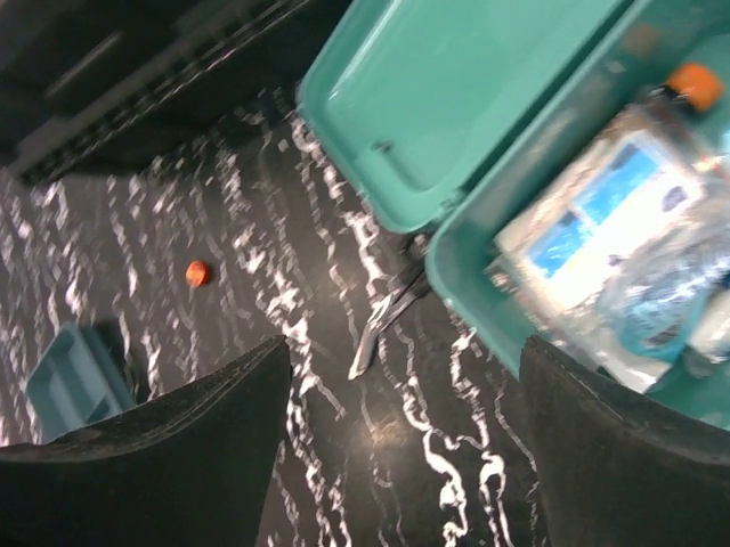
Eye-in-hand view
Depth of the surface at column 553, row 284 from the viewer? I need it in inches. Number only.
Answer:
11.0
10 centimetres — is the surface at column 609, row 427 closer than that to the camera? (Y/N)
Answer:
Y
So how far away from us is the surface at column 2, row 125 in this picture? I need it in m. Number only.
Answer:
0.424
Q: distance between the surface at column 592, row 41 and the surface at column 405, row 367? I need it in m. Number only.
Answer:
0.278
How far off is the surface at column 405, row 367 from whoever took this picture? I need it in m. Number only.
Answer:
0.412
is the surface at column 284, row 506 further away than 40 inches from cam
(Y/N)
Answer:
N
